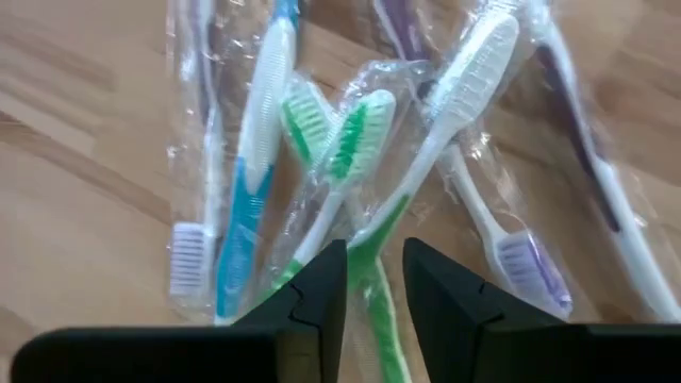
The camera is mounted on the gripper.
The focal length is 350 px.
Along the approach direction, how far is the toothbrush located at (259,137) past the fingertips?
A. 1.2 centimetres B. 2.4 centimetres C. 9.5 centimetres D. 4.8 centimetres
B. 2.4 centimetres
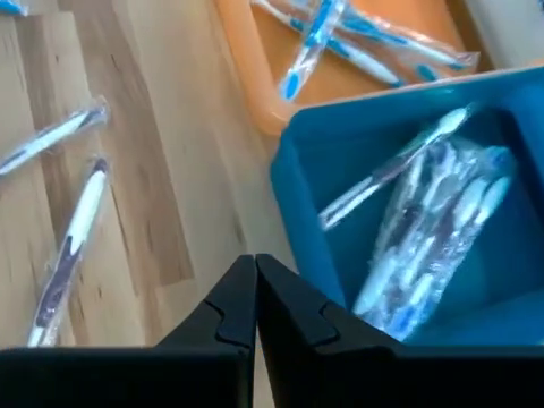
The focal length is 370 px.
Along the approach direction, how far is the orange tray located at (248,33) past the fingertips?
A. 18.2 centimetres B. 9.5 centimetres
A. 18.2 centimetres
